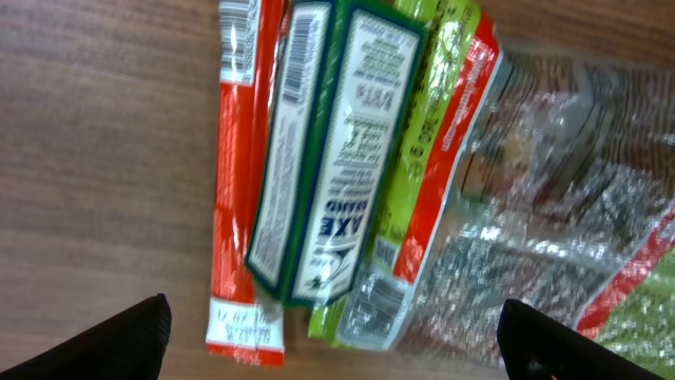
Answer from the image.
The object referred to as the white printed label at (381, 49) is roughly 9 cm long.
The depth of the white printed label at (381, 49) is 9 cm.
